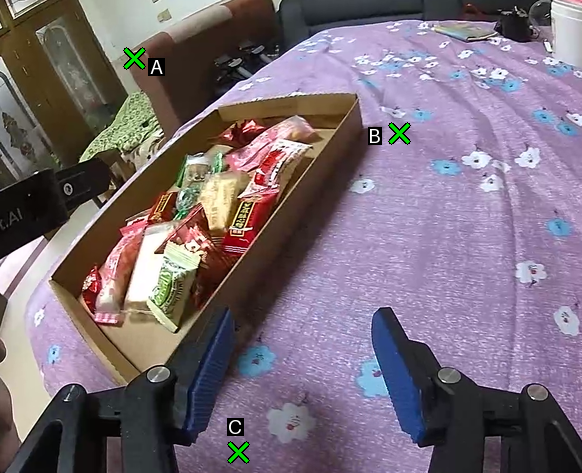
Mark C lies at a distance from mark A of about 1.508 meters.
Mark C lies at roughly 0.136 meters from the camera.
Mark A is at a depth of 1.126 meters.
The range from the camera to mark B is 0.279 meters.
